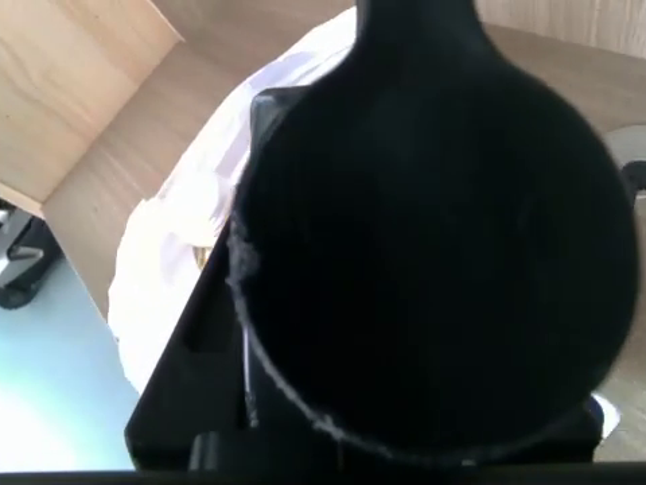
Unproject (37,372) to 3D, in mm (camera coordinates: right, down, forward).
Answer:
(-977, 445, 1423)

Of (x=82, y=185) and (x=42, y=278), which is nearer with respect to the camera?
(x=82, y=185)

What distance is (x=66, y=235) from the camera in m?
0.557

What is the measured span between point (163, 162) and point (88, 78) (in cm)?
18.5

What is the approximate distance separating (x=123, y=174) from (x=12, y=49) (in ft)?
0.655

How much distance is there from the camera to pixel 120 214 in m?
0.532

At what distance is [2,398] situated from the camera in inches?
56.34

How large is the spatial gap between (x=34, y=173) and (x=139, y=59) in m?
0.226

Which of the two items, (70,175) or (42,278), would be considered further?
(42,278)

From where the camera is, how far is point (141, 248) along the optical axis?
1.221 feet

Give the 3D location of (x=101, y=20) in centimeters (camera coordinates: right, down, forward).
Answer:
(-29.6, -29.6, 56.1)

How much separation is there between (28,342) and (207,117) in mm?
1430

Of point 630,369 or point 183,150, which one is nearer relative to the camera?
point 630,369

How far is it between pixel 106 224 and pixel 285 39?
0.315 m

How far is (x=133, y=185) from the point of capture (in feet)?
1.796

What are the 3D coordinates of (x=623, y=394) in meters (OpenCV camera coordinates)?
(0.174, 0.088, 0.269)

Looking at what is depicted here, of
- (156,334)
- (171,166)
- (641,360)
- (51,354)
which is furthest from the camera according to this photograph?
(51,354)

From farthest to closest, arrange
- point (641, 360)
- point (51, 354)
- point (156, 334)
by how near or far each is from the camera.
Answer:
point (51, 354), point (156, 334), point (641, 360)

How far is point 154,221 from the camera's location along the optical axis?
384mm

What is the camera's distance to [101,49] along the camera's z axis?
0.581 meters

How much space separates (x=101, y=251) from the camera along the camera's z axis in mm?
513

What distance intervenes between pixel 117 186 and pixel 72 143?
14.0cm

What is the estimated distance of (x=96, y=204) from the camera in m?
0.560
